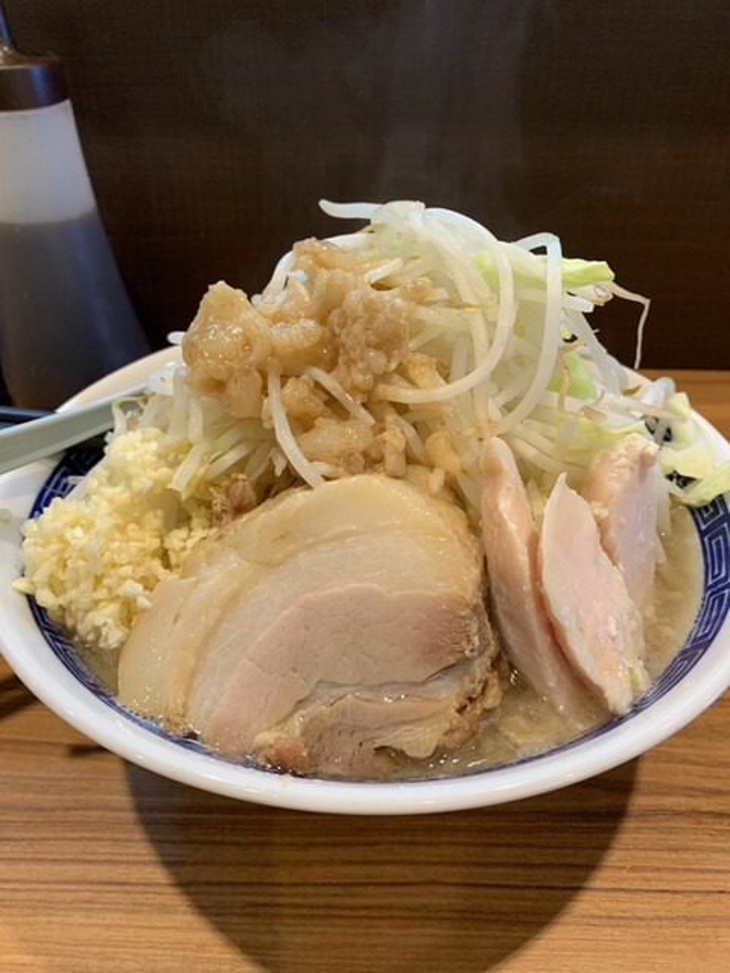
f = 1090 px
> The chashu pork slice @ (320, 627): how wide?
90 mm.
